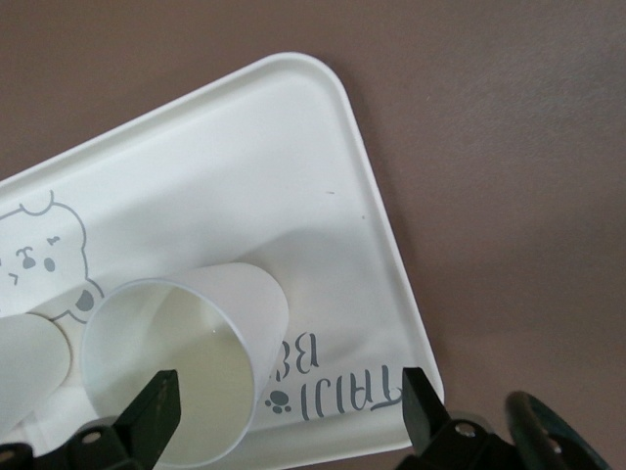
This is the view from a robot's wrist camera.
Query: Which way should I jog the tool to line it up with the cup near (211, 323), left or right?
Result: Left.
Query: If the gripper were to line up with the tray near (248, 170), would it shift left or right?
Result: Left.
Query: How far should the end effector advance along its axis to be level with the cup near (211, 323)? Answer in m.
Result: 0.064 m.
